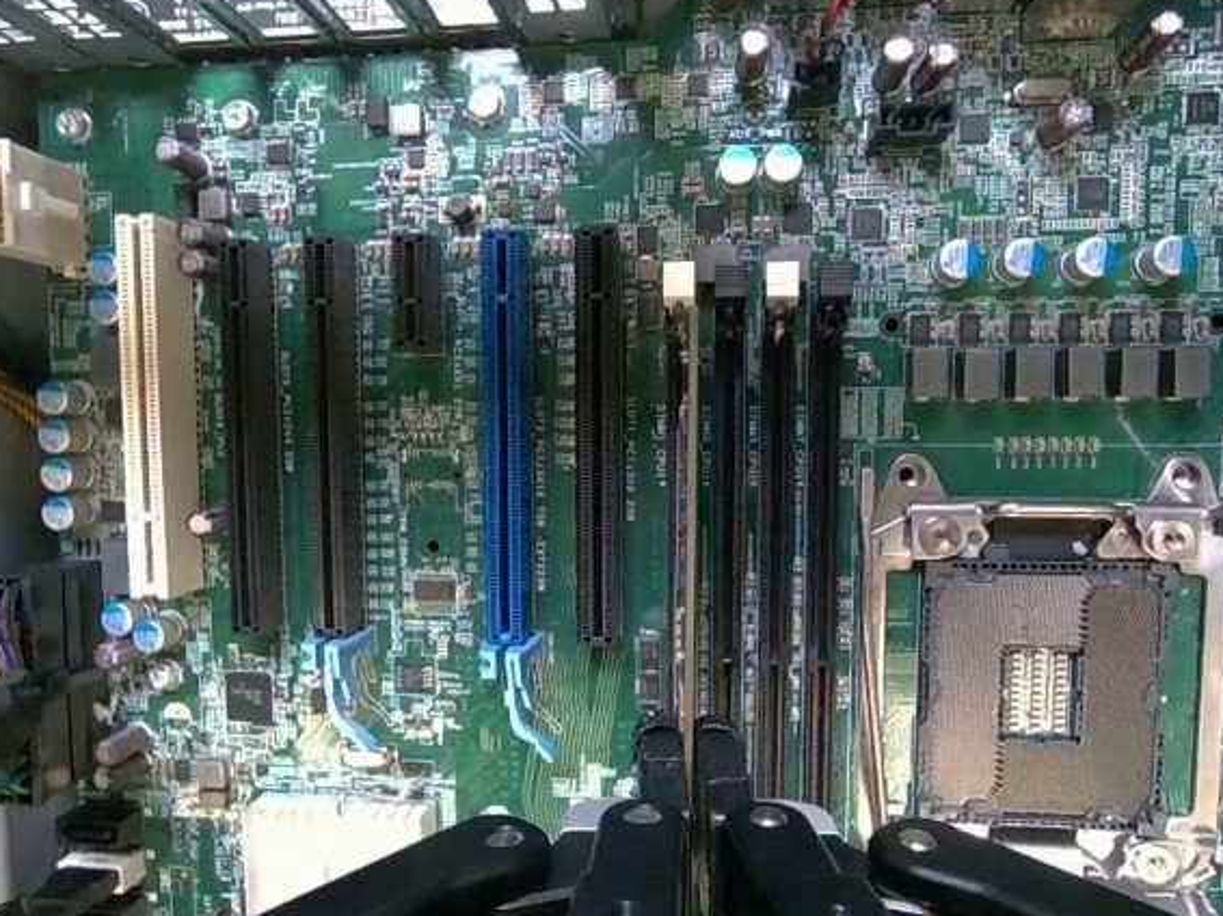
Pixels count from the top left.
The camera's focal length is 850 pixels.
the bare CPU socket width: 4.9 centimetres
farther item, the green motherboard vs the white latch: the green motherboard
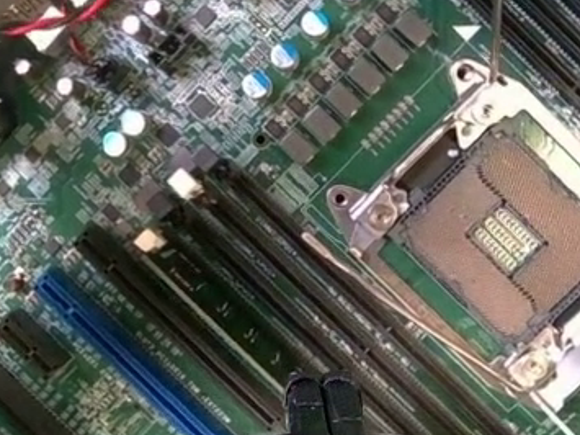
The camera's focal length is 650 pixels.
the empty processor socket width: 5.9 centimetres
